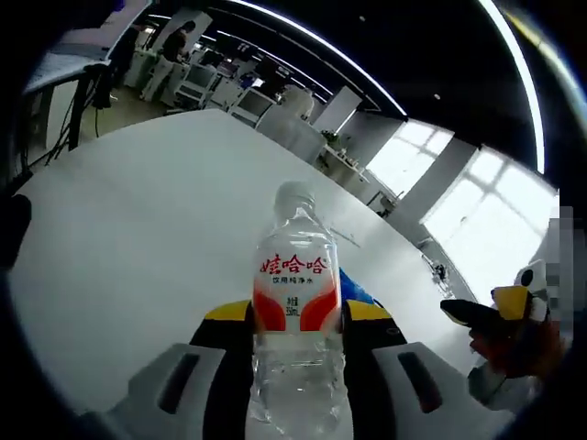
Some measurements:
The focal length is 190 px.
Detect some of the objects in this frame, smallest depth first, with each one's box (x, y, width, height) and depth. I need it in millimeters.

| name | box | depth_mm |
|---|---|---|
| blue object | [339, 269, 36, 35] | 267 |
| green potted plant | [321, 130, 19, 19] | 3565 |
| white office desk | [323, 145, 46, 42] | 3684 |

